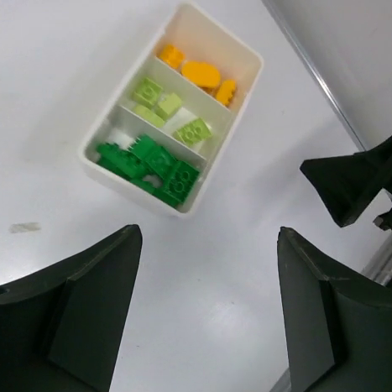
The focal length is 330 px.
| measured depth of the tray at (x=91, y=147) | 38.1 centimeters |
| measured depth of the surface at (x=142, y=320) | 42.5 centimeters |
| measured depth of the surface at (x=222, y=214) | 49.6 centimeters |
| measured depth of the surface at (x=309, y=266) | 9.3 centimeters |
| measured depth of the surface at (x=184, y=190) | 42.0 centimeters |
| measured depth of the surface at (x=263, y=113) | 56.3 centimeters |
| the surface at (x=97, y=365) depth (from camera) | 10.4 centimeters |
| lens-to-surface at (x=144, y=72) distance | 44.5 centimeters |
